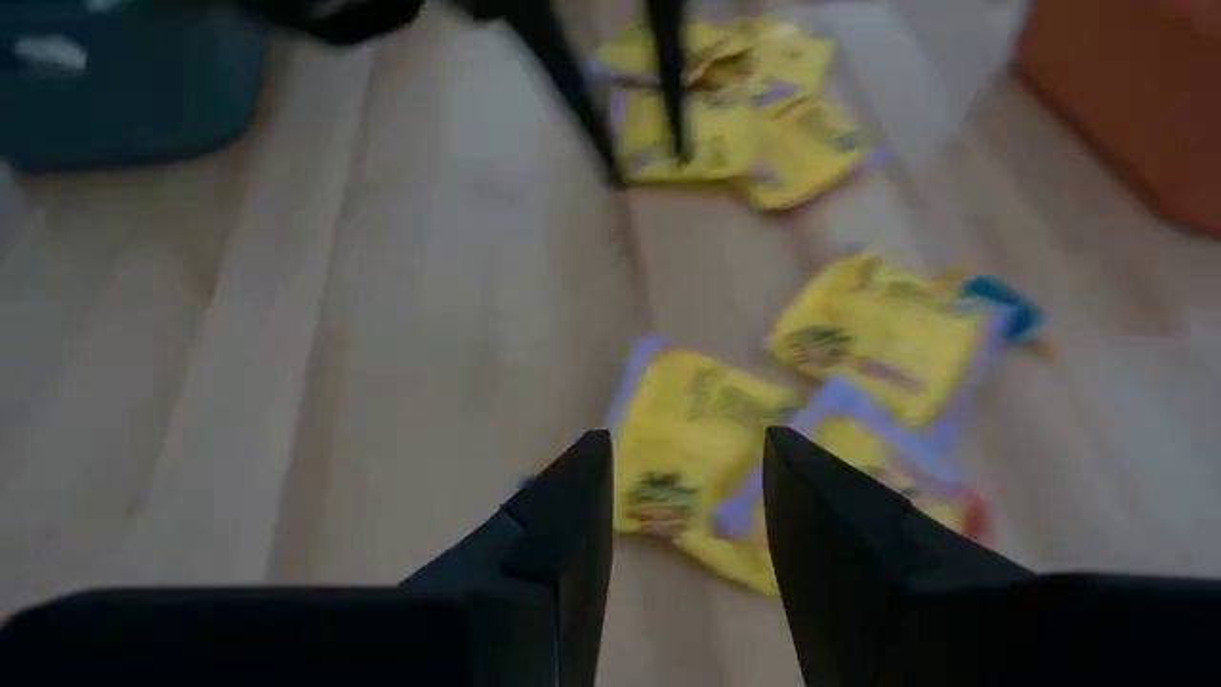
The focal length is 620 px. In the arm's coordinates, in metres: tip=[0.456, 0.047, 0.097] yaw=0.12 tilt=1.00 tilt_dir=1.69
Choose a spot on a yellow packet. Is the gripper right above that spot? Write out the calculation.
Yellow packet: pixel (693, 413)
Where the gripper would land: (647, 606)
Gap right in the image ≈ 0.018 m
Gap up in the image ≈ 0.063 m
Image right, in the arm's axes = (cos(yaw), sin(yaw)) = (cos(0.12), sin(0.12)) = (0.993, 0.120)
Image up, in the arm's axes = (-sin(yaw), cos(yaw)) = (-0.120, 0.993)
Move = gap right × image right + gap up × image up = 0.018 × (0.993, 0.120) + 0.063 × (-0.120, 0.993) = (0.010, 0.065) m
Target = tip + move = (0.456, 0.047) + (0.010, 0.065) = (0.466, 0.112) m
Distance to move = √(0.010² + 0.065²) = 0.066 m
Lined up (within 0.02 m)? 0.066 ≥ 0.02, so no
